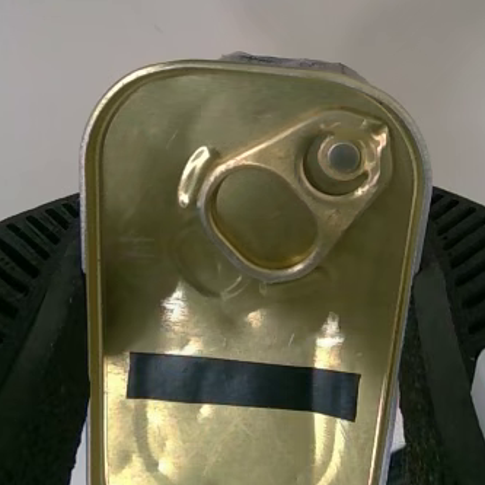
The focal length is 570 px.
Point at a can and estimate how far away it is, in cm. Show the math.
Location: (257, 185)
Opposite edges: (88, 284), (409, 284)
Size in the image = 409 - 88 = 321 px
True size ~ 5.2 cm
Depth = focal length * true size / size in the image = 570 * 5.2 / 321 = 9.2 cm
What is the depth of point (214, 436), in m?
0.097
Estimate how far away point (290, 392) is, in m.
0.096
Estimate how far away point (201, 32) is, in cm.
20.9
